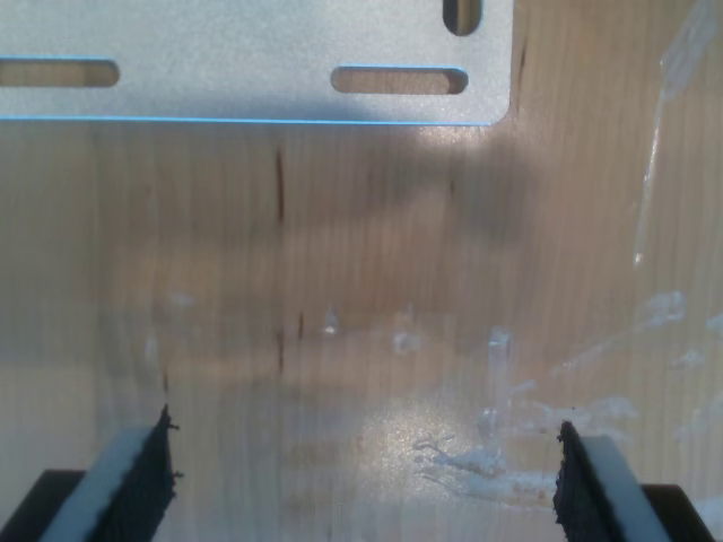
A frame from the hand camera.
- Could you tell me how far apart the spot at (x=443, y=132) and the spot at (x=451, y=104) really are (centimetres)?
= 0.7
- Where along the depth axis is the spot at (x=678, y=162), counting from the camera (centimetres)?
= 17.3
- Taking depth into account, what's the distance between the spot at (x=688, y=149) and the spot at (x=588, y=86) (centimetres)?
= 3.1
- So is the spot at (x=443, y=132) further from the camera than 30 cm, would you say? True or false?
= False
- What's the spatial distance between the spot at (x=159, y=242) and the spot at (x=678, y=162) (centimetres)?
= 12.8
